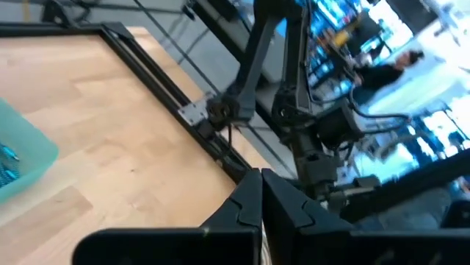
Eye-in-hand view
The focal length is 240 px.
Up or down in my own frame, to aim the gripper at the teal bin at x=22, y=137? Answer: down
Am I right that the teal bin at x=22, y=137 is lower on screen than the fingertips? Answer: no
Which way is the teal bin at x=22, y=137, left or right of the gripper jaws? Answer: left
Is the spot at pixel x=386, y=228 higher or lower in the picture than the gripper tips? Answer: lower
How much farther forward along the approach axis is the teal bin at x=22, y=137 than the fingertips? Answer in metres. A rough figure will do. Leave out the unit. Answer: 0.21
